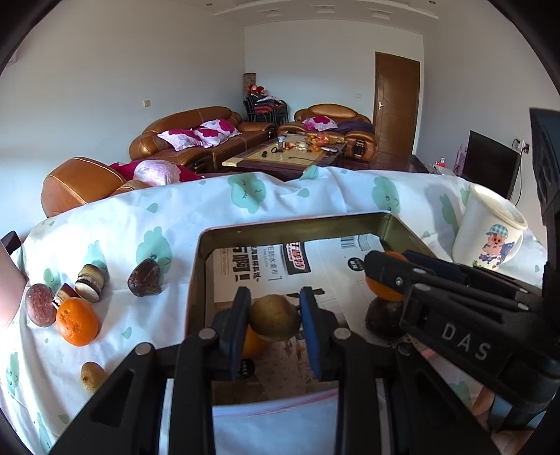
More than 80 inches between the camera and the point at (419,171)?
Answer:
Yes.
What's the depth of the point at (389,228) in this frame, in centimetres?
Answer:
21.9 centimetres.
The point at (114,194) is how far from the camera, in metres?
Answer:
0.817 metres.
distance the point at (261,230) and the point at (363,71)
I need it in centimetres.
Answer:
443.9 centimetres.
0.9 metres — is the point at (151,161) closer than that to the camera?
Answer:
No.
